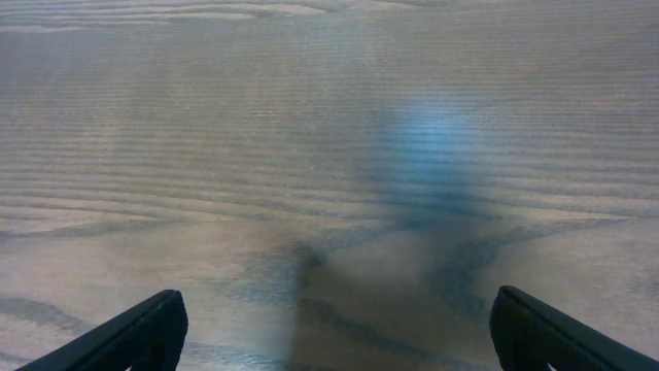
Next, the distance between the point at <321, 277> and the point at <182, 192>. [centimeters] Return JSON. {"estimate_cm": 10.6}
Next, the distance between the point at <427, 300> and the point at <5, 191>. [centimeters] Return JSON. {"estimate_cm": 28.5}
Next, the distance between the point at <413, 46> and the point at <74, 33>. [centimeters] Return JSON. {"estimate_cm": 29.7}
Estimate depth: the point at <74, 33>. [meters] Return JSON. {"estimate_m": 0.296}
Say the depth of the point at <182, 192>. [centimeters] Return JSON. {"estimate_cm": 21.3}
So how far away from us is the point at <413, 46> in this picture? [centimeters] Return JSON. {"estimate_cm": 24.6}
